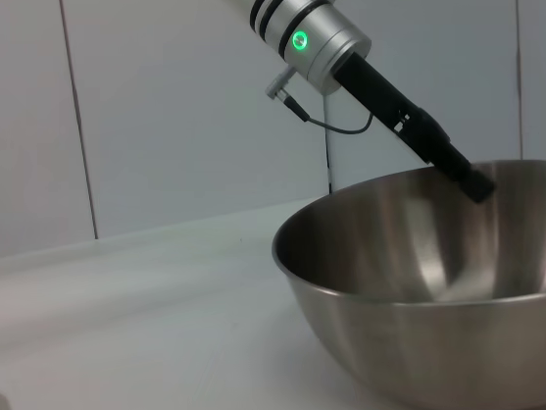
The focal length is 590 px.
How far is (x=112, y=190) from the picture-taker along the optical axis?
86.1 cm

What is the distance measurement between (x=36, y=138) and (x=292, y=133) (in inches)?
15.18

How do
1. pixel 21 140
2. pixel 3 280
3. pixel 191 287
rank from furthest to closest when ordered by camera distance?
pixel 21 140 → pixel 3 280 → pixel 191 287

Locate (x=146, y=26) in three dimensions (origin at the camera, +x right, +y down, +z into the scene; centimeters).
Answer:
(-17.7, -25.0, 84.4)

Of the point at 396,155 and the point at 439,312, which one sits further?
the point at 396,155

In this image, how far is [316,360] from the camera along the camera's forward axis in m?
0.40

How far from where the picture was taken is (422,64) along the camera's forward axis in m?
0.79

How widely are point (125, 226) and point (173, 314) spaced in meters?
0.39

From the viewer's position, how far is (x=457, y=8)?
71.7 cm

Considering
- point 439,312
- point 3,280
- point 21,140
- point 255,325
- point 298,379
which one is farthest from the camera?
point 21,140

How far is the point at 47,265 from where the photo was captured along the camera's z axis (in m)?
0.74

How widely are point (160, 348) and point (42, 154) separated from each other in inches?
18.48

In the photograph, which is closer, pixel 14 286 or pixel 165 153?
pixel 14 286

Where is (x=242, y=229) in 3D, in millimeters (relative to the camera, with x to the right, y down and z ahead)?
(-43, 34, 838)

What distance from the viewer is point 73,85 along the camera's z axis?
2.677 feet

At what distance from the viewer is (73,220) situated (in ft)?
2.77

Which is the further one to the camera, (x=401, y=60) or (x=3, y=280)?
(x=401, y=60)

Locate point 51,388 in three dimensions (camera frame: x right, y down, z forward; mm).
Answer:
(-142, 118, 393)

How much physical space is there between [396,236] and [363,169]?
1.645 feet

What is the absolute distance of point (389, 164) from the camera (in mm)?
894

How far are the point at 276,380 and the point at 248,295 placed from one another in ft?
0.57

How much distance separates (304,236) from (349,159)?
0.57 meters

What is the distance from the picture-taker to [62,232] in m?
0.84
